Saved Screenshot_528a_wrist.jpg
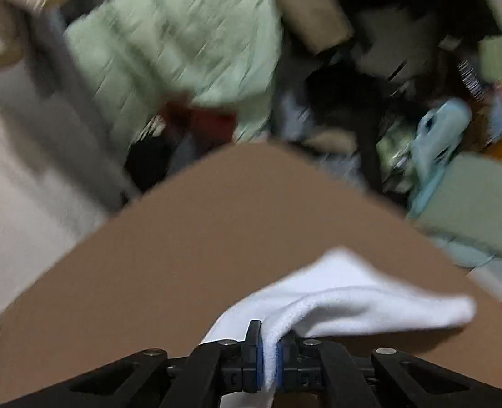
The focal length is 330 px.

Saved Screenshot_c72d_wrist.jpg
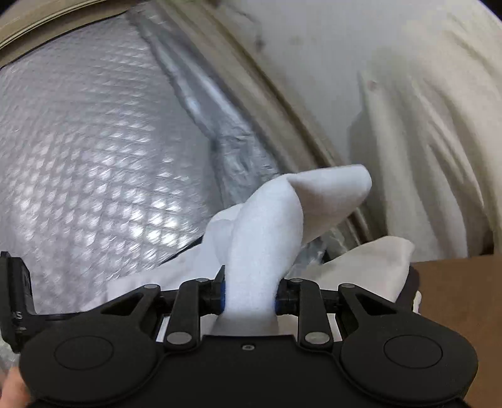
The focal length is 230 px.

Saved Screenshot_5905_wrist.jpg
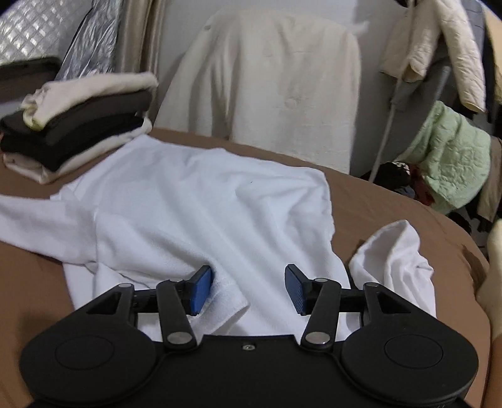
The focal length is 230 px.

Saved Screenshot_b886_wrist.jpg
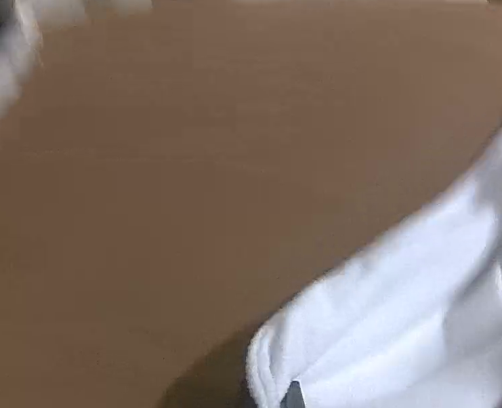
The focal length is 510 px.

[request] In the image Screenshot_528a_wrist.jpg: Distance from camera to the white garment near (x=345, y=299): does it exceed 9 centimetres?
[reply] Yes
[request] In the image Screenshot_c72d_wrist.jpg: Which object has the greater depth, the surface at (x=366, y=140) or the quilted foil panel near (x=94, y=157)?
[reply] The surface at (x=366, y=140)
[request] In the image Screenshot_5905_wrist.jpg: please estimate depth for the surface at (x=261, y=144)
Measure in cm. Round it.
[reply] About 77 centimetres
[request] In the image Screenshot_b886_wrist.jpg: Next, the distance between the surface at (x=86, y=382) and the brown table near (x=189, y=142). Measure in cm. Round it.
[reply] About 18 centimetres
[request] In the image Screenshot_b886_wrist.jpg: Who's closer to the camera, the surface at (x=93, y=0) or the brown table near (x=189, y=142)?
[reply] The brown table near (x=189, y=142)
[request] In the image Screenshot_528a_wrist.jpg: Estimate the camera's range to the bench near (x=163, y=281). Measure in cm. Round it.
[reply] About 29 centimetres
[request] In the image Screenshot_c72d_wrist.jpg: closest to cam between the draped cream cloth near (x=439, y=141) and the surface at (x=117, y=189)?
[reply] The draped cream cloth near (x=439, y=141)
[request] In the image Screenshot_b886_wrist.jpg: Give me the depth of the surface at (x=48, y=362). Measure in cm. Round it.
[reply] About 20 centimetres
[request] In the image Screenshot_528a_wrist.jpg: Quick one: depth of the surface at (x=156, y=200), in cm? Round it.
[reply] About 47 centimetres
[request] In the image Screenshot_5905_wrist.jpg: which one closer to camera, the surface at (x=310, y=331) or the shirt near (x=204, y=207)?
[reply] The surface at (x=310, y=331)
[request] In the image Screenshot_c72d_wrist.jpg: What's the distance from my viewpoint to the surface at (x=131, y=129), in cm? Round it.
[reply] About 76 centimetres
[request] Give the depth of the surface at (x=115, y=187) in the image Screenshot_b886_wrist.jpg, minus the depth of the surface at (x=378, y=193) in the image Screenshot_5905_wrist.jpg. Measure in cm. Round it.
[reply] -26 centimetres
